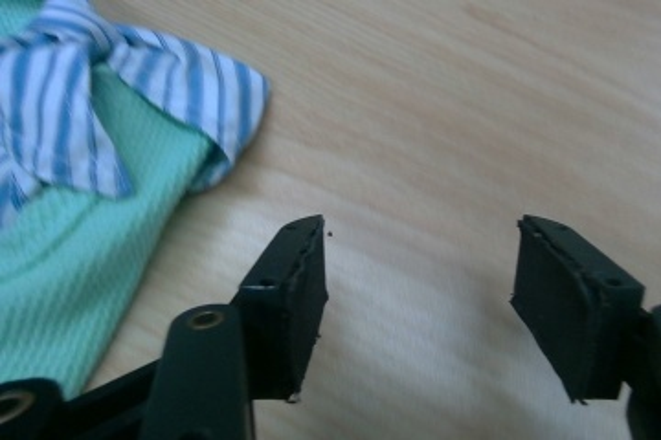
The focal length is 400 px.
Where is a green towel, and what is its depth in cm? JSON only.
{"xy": [79, 241], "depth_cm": 11.2}
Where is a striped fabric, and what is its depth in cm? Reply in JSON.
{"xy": [204, 87], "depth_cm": 13.7}
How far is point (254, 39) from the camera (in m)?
0.160
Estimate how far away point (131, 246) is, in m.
0.113
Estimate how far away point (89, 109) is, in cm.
12.2
